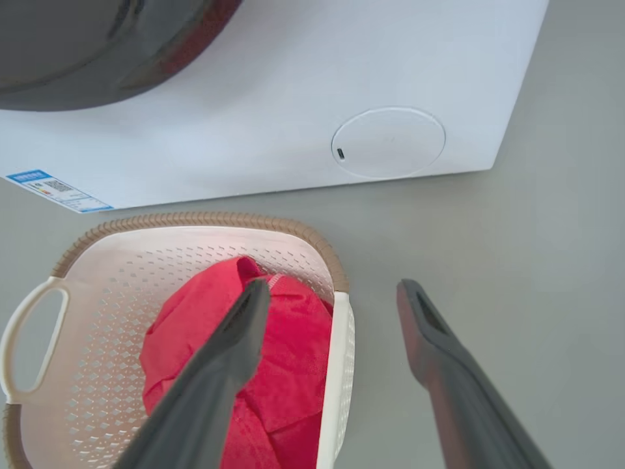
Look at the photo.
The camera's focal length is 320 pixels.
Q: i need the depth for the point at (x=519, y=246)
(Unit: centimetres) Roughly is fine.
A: I'd say 32 cm.
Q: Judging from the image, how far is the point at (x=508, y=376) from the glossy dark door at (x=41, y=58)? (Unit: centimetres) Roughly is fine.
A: That's roughly 43 cm.
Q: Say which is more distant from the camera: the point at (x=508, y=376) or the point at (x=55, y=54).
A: The point at (x=508, y=376).
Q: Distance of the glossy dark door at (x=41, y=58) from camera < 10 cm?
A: No
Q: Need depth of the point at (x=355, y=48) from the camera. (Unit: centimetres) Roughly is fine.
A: That's 24 cm.
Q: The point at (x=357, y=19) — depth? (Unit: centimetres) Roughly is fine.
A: The camera is 22 cm from the point at (x=357, y=19).
